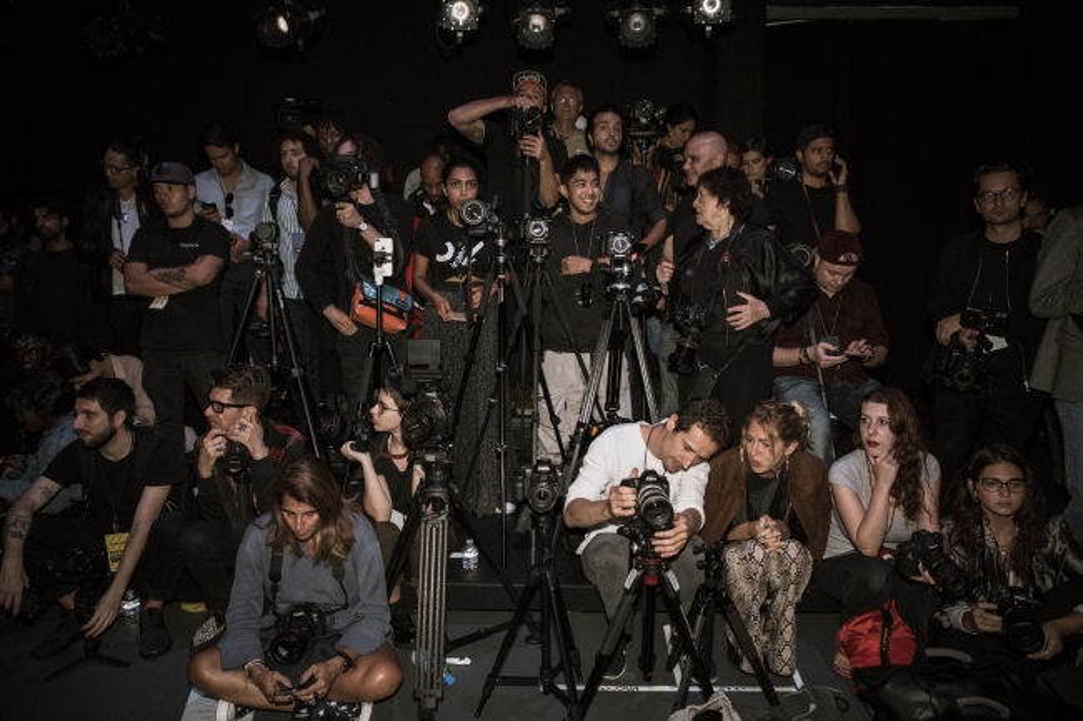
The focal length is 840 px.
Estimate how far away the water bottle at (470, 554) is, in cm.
412.5
